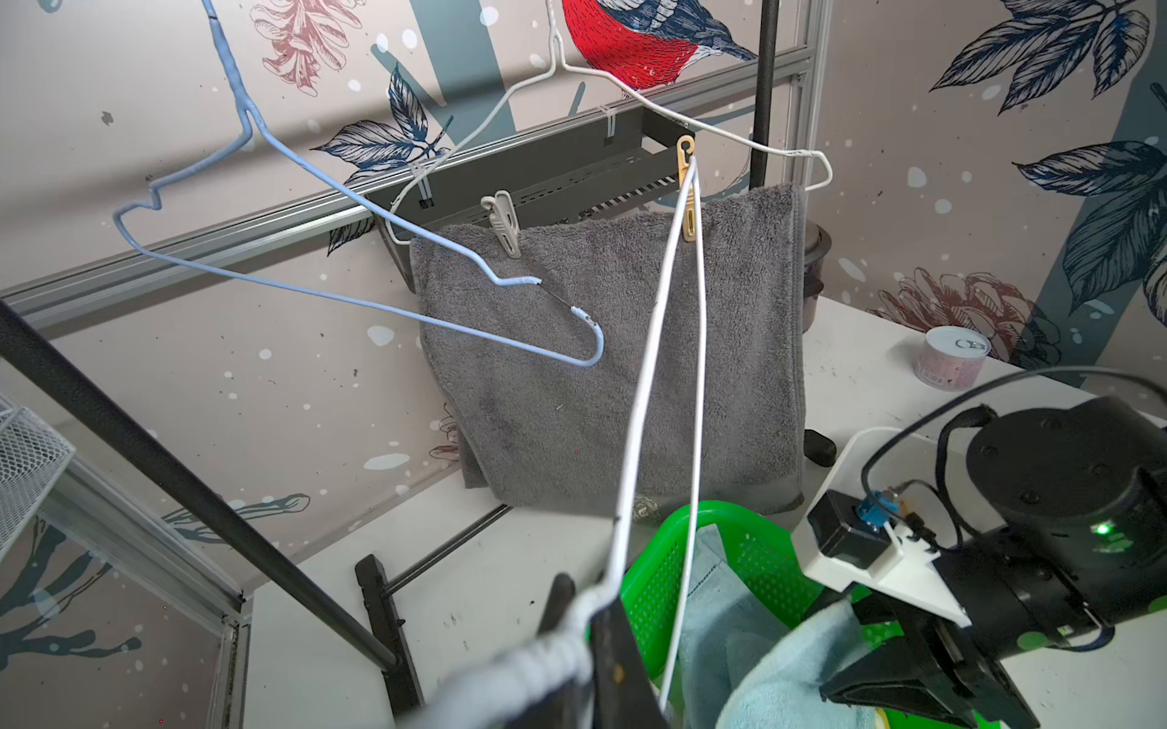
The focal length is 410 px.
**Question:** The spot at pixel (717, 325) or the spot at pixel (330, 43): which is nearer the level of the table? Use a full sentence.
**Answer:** The one that's lower is the spot at pixel (717, 325).

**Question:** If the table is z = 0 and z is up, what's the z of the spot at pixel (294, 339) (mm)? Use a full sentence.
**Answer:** The spot at pixel (294, 339) is 278 millimetres above the table.

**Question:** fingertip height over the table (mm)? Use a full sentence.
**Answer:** The tool tip's height over the table is 405 millimetres.

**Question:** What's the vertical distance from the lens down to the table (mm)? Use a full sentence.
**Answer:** The lens's height over the table is 500 millimetres.

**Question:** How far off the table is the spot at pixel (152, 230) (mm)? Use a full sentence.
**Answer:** The spot at pixel (152, 230) is 435 millimetres above the table.

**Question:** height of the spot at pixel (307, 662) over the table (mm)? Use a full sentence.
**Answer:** Relative to the table, the height of the spot at pixel (307, 662) is 0 millimetres.

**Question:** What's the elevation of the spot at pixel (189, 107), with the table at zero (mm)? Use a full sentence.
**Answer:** The spot at pixel (189, 107) is 523 millimetres above the table.

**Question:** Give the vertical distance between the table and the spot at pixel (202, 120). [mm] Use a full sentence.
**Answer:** Measured up from the table, the spot at pixel (202, 120) is at 510 millimetres.

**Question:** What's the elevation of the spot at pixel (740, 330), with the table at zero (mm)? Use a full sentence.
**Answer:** Relative to the table, the height of the spot at pixel (740, 330) is 276 millimetres.

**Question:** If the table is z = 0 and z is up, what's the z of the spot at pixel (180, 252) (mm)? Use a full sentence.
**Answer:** Measured up from the table, the spot at pixel (180, 252) is at 415 millimetres.

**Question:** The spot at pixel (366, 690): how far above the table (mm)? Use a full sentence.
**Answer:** Relative to the table, the height of the spot at pixel (366, 690) is 0 millimetres.

